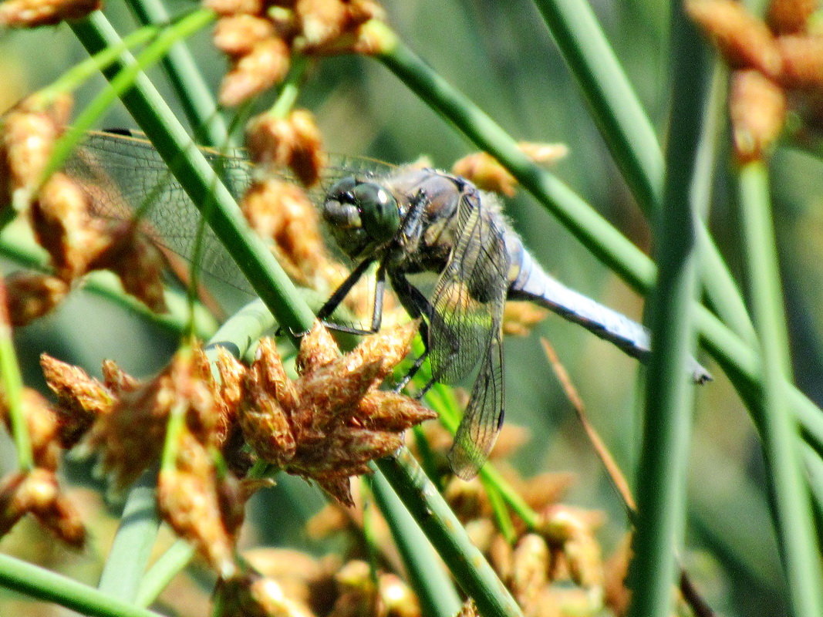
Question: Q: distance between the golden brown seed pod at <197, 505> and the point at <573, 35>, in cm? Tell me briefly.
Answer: The distance is about 7.2 centimetres.

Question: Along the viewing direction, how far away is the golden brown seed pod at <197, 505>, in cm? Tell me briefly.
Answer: 13.2 centimetres from the camera.

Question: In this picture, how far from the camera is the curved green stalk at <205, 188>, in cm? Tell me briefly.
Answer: 14.1 centimetres from the camera.

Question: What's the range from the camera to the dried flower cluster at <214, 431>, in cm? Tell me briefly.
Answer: The dried flower cluster at <214, 431> sits about 13.8 centimetres away.

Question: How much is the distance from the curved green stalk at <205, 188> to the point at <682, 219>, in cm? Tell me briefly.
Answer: roughly 4.9 centimetres

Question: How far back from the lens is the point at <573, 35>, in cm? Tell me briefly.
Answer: 16.1 centimetres or so.

